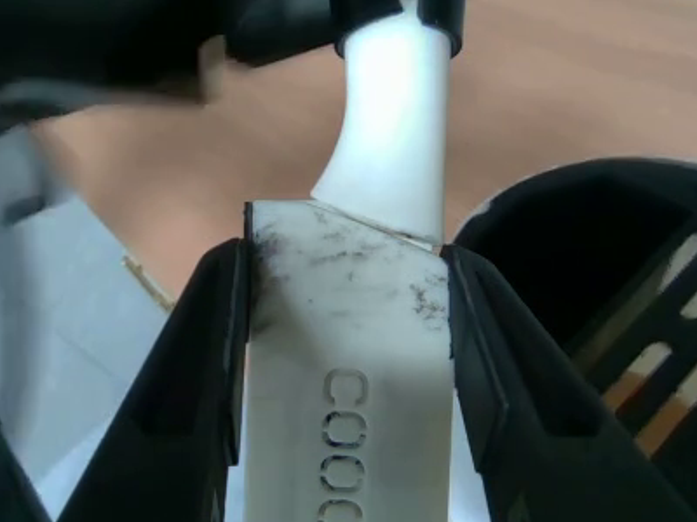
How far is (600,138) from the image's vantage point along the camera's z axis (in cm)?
55.6

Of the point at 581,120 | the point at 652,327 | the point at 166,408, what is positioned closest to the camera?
the point at 166,408

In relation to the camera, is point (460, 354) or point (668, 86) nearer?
point (460, 354)

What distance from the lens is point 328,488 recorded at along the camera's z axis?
123mm

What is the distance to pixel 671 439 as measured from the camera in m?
0.18

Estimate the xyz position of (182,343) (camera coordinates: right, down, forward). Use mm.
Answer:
(-30, 15, 100)

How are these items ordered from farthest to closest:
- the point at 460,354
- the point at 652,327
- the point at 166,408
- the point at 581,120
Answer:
1. the point at 581,120
2. the point at 652,327
3. the point at 460,354
4. the point at 166,408

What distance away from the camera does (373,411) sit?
0.408 feet

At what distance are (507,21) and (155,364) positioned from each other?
28.32 inches

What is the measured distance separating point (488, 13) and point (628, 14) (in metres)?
0.15

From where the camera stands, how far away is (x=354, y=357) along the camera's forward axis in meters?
0.12

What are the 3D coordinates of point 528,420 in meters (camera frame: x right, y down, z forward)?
(0.028, 0.025, 0.089)

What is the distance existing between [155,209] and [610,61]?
0.51m

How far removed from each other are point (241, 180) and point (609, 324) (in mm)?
482

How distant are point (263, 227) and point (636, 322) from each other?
5.82 inches

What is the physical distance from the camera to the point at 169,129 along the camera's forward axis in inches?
28.57

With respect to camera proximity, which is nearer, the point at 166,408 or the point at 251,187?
the point at 166,408

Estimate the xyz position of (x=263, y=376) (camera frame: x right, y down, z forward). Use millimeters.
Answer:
(-19, 26, 124)

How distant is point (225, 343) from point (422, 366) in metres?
0.05

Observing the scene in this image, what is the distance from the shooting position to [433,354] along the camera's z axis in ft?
0.42

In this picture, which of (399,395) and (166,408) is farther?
(399,395)

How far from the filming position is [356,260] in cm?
12.9

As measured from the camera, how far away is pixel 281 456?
0.403 feet
